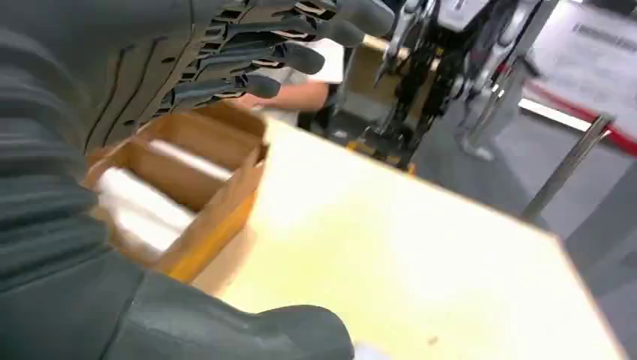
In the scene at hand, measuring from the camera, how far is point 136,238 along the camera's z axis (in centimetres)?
24.6

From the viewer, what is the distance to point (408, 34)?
2072 mm

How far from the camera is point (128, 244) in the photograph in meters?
0.242

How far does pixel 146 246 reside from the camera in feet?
0.803
